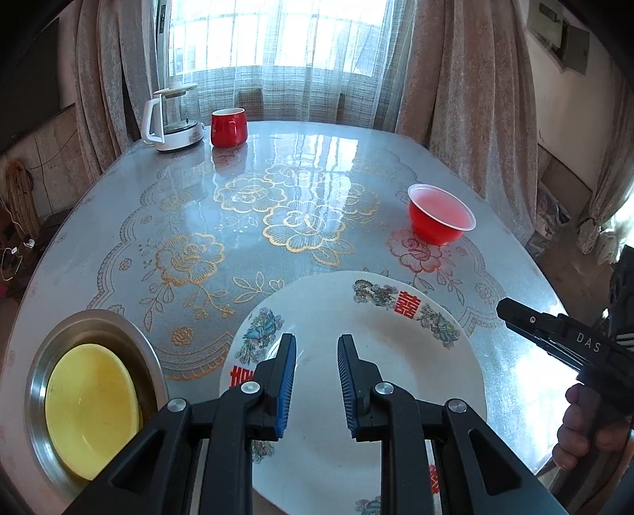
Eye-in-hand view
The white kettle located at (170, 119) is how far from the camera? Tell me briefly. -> Along the camera's viewing axis, the white kettle located at (170, 119) is 42.0 centimetres out.
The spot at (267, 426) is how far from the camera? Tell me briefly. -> Along the camera's viewing axis, the spot at (267, 426) is 6.4 centimetres out.
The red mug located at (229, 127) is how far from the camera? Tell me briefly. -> Along the camera's viewing axis, the red mug located at (229, 127) is 43.8 centimetres out.
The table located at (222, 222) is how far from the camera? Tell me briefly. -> Along the camera's viewing axis, the table located at (222, 222) is 31.1 centimetres out.
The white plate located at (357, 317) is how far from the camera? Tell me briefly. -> Along the camera's viewing axis, the white plate located at (357, 317) is 19.9 centimetres out.
